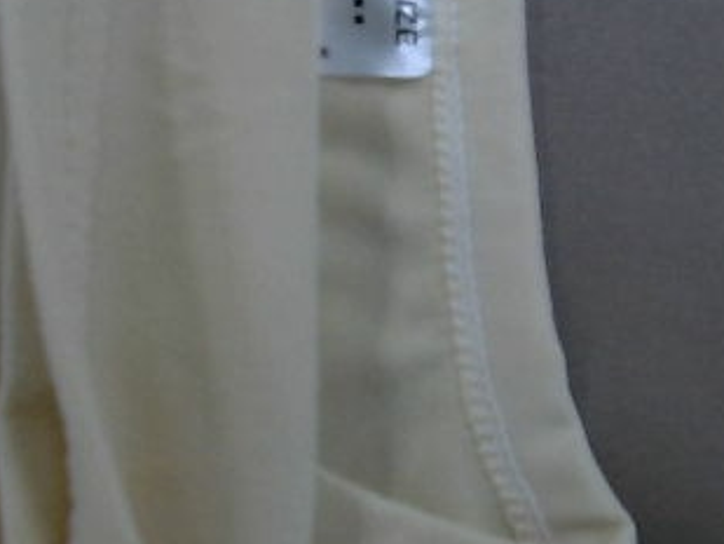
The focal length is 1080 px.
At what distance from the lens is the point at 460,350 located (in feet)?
0.529

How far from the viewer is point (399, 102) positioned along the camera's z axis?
0.166 metres

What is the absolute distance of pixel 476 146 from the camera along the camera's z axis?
0.166m

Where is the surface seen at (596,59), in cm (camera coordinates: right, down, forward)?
(3.8, -3.5, 17.5)

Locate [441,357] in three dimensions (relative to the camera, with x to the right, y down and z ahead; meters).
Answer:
(0.012, 0.013, 0.161)

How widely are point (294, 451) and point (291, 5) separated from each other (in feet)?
0.213

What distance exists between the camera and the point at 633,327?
169mm

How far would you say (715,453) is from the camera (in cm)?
16.8

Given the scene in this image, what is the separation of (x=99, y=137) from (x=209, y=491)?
5.2cm

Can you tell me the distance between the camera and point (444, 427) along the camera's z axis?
6.27 inches

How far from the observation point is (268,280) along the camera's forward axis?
0.155 metres

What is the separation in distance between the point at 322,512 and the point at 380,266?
0.037 m

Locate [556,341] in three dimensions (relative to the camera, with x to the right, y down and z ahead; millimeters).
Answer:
(30, 11, 164)

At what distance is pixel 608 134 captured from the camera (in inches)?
6.82

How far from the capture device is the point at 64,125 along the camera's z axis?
0.511ft

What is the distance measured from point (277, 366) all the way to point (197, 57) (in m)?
0.046

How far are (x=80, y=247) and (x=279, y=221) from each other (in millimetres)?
27

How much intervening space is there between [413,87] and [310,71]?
0.054ft
